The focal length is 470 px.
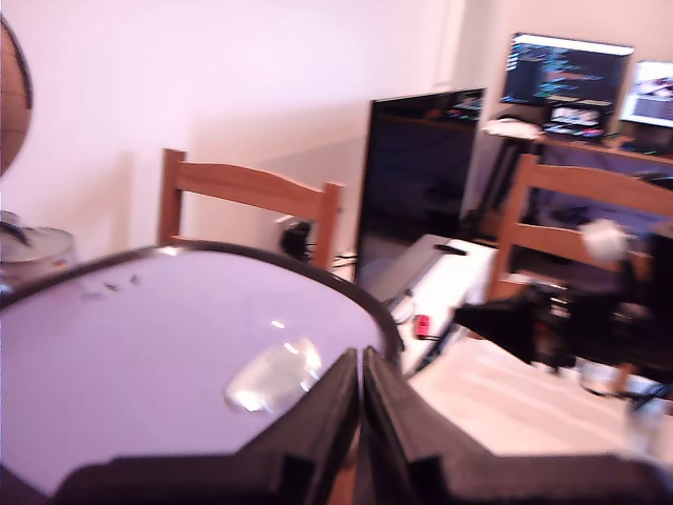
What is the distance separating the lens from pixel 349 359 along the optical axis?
4.79 inches

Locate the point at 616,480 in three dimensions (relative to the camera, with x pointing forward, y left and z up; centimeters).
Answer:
(5.3, -3.0, -2.5)

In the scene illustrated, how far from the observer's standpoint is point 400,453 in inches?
3.19

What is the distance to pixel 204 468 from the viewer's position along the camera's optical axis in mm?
57

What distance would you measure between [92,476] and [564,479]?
0.178ft

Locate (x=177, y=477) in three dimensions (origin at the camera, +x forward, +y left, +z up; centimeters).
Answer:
(5.6, 1.9, -2.6)

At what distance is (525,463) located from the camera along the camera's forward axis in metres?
0.06

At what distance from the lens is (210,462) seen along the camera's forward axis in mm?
58

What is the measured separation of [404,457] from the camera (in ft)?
0.26

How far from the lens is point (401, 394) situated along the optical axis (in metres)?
0.10

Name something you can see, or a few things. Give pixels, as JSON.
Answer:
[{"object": "dark screen", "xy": [416, 180]}]

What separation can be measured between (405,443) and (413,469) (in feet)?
0.04

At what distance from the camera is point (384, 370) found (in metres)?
0.11
